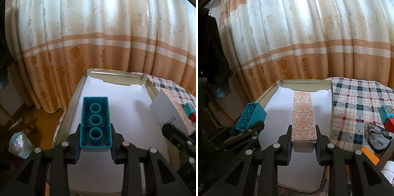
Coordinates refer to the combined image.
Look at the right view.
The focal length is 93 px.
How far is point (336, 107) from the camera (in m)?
0.25
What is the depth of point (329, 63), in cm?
43.7
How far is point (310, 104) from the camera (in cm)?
11.9
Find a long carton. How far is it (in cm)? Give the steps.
Pixel: (303, 119)
Edge pixels: (292, 121), (314, 122)
Size in pixels = sqrt((314 - 292)^2 + (122 - 121)^2) = 22 px
Real size ≈ 2.5 cm
Depth = focal length * real size / size in pixels = 93 * 2.5 / 22 = 10.6 cm
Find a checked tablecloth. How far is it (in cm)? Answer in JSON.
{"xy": [361, 99], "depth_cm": 25.2}
